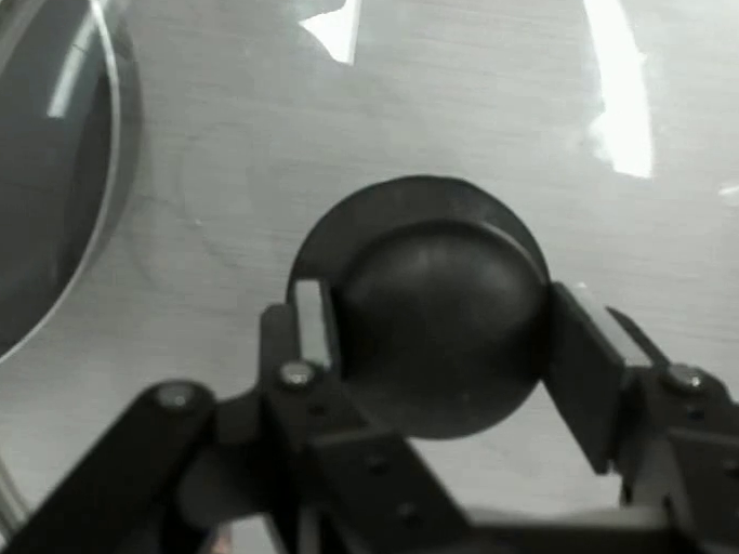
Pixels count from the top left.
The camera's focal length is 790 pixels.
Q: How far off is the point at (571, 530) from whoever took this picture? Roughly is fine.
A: 10cm.
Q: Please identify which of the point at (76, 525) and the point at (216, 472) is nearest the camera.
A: The point at (76, 525).
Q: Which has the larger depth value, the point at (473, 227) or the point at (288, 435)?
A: The point at (473, 227).
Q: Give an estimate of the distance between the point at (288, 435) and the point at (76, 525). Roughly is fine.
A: 3cm.
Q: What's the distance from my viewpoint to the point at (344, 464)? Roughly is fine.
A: 10cm.
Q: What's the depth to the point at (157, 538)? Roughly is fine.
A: 10cm.
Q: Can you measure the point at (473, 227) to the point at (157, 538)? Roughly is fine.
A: 9cm.
